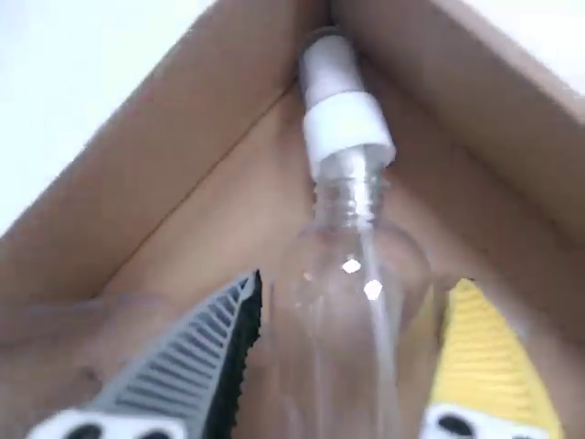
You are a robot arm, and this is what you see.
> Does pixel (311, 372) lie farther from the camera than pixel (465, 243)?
Nope.
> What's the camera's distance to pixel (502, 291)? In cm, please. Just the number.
13.4
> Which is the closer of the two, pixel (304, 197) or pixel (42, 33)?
pixel (304, 197)
